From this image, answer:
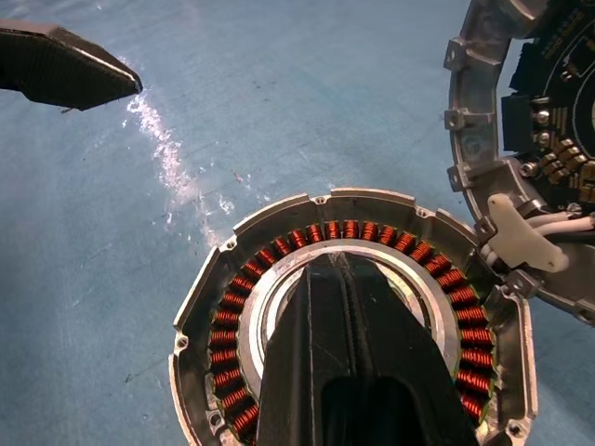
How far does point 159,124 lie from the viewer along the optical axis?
0.238m

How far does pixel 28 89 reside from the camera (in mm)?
130

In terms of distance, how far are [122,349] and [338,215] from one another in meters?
0.099

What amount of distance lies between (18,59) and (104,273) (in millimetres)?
91

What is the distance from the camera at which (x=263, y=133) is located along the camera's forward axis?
216mm

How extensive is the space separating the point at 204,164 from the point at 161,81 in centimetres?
11.4

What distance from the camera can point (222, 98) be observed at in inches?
9.76

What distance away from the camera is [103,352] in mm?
143

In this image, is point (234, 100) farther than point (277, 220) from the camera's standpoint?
Yes

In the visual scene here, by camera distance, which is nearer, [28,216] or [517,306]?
[517,306]

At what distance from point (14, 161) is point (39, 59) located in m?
0.151

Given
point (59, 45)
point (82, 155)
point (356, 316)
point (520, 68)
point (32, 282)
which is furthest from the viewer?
point (82, 155)

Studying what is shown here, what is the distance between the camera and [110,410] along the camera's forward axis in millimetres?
128

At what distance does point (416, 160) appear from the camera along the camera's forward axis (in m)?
0.182

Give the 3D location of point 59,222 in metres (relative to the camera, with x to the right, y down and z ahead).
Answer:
(-0.125, -0.001, 0.194)

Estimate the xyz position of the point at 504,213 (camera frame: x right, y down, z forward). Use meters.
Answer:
(0.056, -0.003, 0.098)

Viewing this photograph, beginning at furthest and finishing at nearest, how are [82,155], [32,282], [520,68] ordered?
[82,155]
[32,282]
[520,68]

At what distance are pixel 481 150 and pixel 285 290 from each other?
0.070 metres

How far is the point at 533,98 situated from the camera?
89 millimetres

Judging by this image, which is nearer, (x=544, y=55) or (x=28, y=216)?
(x=544, y=55)

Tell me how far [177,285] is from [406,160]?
124 millimetres

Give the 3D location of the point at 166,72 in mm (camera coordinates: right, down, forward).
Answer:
(-99, -117, 283)

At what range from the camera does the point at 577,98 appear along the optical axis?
8.0 centimetres
